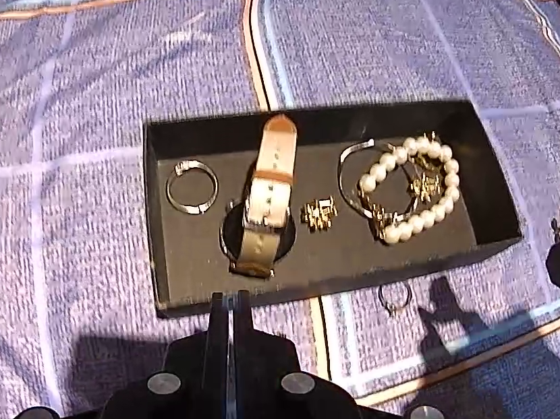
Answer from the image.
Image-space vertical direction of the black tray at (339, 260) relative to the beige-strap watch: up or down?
Down.

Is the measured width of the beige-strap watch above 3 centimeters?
No.

